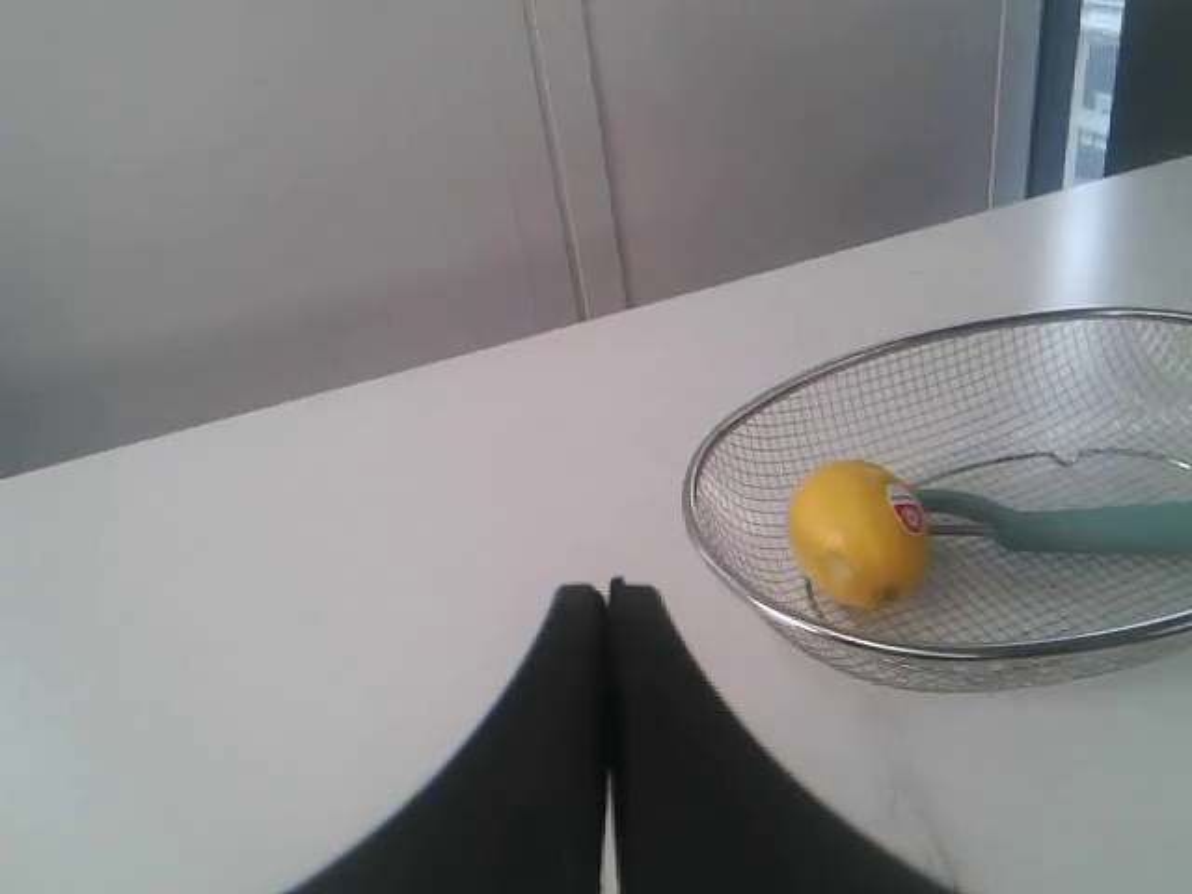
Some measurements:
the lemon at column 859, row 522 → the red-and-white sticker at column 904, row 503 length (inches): 0.9
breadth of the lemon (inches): 2.2
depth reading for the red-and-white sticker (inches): 15.1
